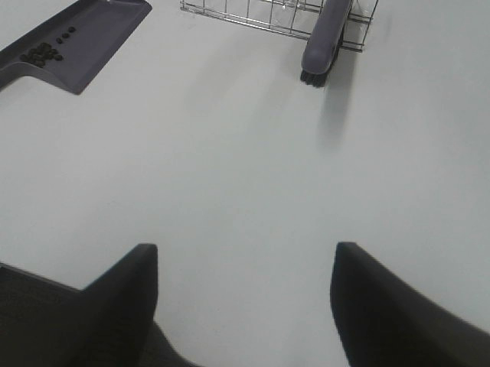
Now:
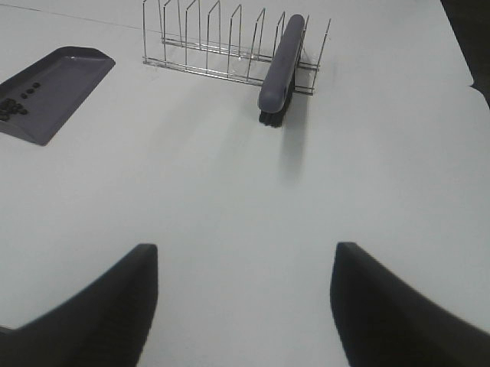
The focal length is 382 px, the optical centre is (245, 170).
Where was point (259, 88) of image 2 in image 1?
[303, 42]
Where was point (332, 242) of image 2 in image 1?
[369, 218]
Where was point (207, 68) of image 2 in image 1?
[247, 17]
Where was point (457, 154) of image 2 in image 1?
out of view
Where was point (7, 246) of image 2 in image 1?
[41, 197]
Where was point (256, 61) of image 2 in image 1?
[302, 11]
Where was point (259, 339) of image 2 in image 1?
[284, 311]
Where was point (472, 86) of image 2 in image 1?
out of view
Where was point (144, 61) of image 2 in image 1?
[181, 7]
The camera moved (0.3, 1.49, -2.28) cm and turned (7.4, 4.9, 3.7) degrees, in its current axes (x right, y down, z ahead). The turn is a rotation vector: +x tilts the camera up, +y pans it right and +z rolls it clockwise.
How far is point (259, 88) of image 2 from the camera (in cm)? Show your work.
Match in image 1: (303, 42)
Lens distortion: small
With the camera's turn undone = (303, 42) rotated by (-7.4, -4.9, -3.7) degrees = (262, 93)
Shift in y = 93 - 88 = 5 px, too small to triangulate
Estimated depth ≈ 64.2 cm
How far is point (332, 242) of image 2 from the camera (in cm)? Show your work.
Match in image 1: (369, 218)
Lens distortion: small
With the camera's turn undone = (369, 218) rotated by (-7.4, -4.9, -3.7) degrees = (341, 260)
Shift in y = 260 - 242 = 18 px
Pixels from centre = 260 - 170 = 90 px
Depth = (focal length × move down - pixels from centre × move ahead) / shift = (382 × 1.49 - 90 × (-2.28)) / 18 = (569.18 - (-205.2)) / 18 = 774.38 / 18 = 43.0 cm
